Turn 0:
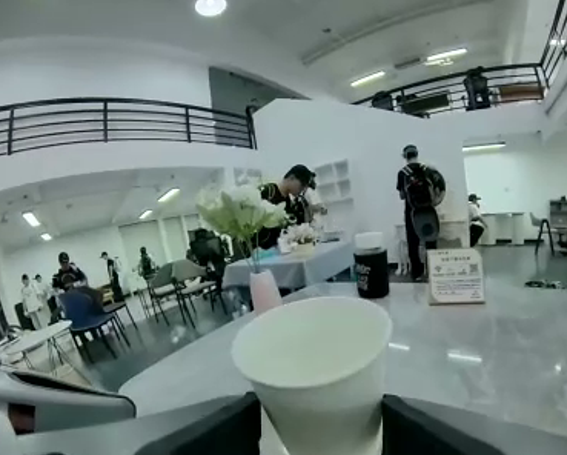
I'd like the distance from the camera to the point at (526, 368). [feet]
The camera is 0.5 feet from the point at (526, 368).
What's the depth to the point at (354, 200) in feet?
Depth: 12.2 feet.
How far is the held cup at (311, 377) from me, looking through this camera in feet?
About 0.2 feet.
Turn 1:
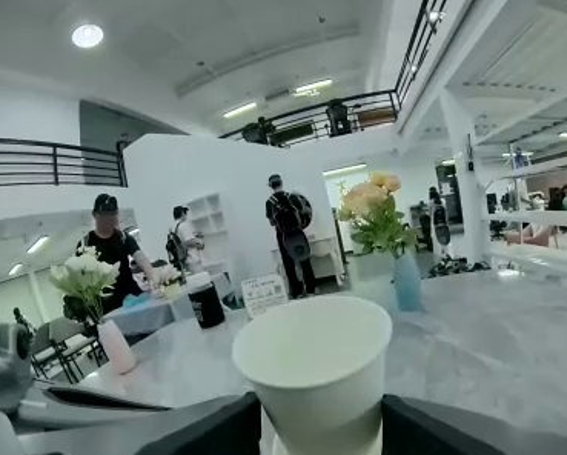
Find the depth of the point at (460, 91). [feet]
7.9 feet, roughly.
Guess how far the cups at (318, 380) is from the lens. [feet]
The depth is 0.2 feet.
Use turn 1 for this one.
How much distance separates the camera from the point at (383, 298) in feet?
About 1.7 feet from the camera.
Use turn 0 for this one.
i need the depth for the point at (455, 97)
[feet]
About 13.0 feet.
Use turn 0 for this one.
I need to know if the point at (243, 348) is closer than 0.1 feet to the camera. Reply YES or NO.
NO.
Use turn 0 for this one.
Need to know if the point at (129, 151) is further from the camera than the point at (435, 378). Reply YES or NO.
YES.
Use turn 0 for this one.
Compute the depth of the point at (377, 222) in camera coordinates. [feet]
The point at (377, 222) sits about 11.5 feet away.
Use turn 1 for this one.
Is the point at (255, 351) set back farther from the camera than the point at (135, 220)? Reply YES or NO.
NO.
